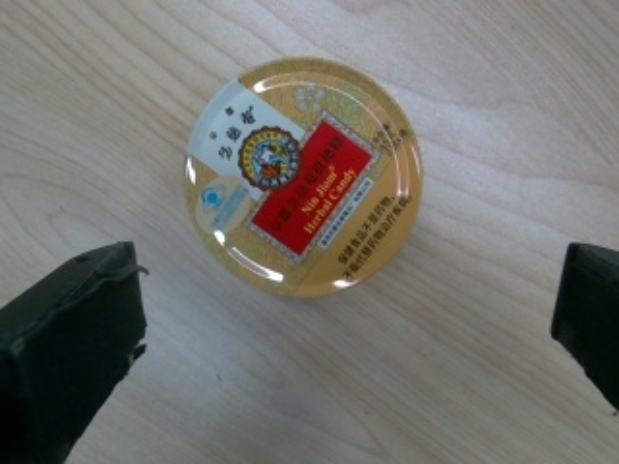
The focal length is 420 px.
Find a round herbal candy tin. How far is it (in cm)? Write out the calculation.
Location: (302, 165)
Endpoints: (303, 58), (303, 294)
Apparent span = 294 - 58 = 236 px
Real span ≈ 6.8 cm
Depth = focal length × real span / apparent span = 420 × 6.8 / 236 = 12.1 cm
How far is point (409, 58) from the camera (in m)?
0.139
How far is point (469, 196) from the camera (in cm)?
14.7
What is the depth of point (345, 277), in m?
0.127
